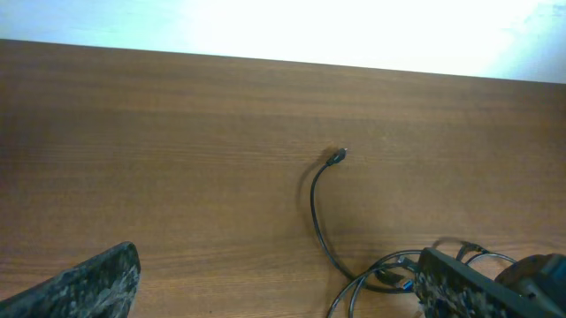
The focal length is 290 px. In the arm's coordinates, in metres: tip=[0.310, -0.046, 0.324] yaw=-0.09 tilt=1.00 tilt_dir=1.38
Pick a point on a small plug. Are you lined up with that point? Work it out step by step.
Small plug: pixel (339, 155)
Spot straight below the gripper: (240, 310)
Error right in the image ≈ 0.158 m
Error up in the image ≈ 0.255 m
Image right, in the arm's axes = (cos(yaw), sin(yaw)) = (cos(-0.09), sin(-0.09)) = (0.996, -0.090)
Image up, in the arm's axes = (-sin(yaw), cos(yaw)) = (0.090, 0.996)
Move = error right × image right + error up × image up = 0.158 × (0.996, -0.090) + 0.255 × (0.090, 0.996) = (0.180, 0.240) m
Target = tip + move = (0.310, -0.046) + (0.180, 0.240) = (0.490, 0.194) m
Distance to move = √(0.180² + 0.240²) = 0.300 m
Lined up (within 0.02 m)? 0.300 ≥ 0.02, so no
